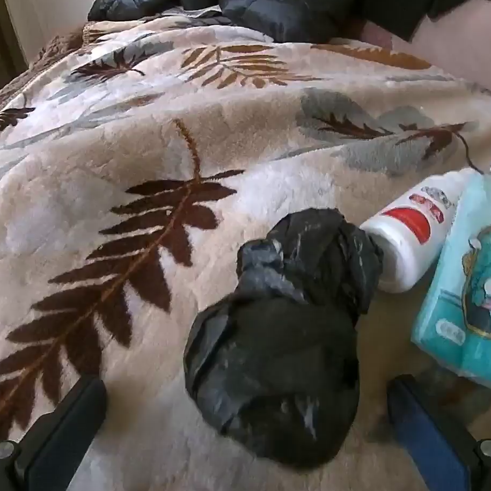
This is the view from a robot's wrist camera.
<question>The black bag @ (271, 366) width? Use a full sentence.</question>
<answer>The width across the black bag @ (271, 366) works out to 4.4 centimetres.</answer>
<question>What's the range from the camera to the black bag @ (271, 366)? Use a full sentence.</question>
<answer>Seen from the camera, the black bag @ (271, 366) lies at a depth of 7.6 centimetres.</answer>
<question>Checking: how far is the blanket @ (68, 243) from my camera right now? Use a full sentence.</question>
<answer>Relative to the camera, the blanket @ (68, 243) sits at a depth of 13.5 centimetres.</answer>
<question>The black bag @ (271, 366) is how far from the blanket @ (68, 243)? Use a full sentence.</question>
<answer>The estimated distance from the black bag @ (271, 366) to the blanket @ (68, 243) is 11.2 centimetres.</answer>
